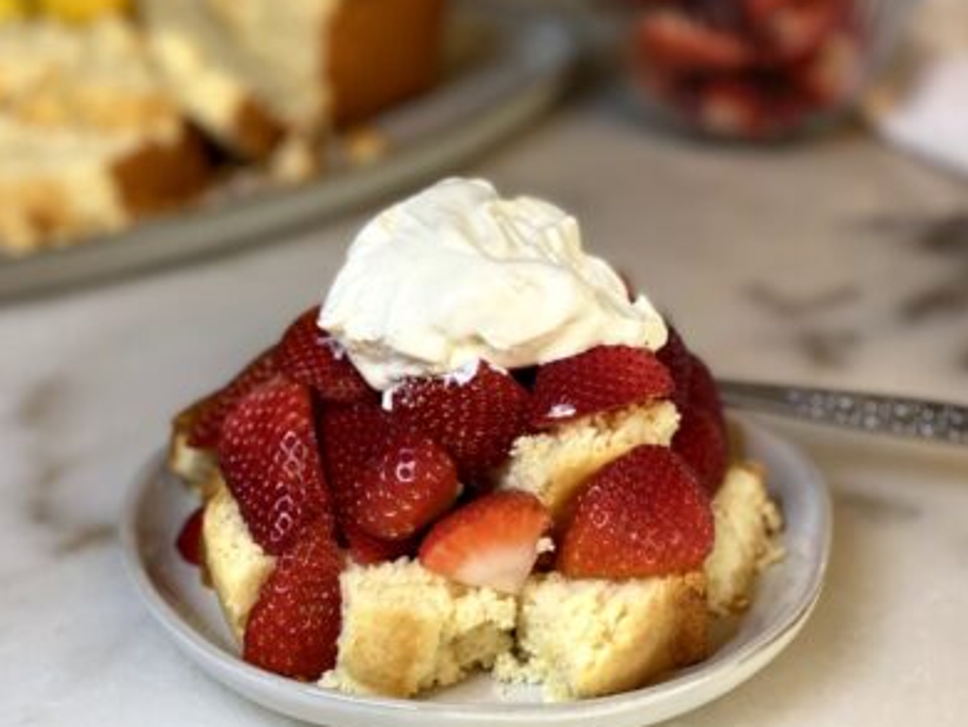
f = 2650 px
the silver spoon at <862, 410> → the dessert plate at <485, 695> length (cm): 15
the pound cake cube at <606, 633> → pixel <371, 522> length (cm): 6
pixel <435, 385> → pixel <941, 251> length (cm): 32
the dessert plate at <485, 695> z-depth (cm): 59
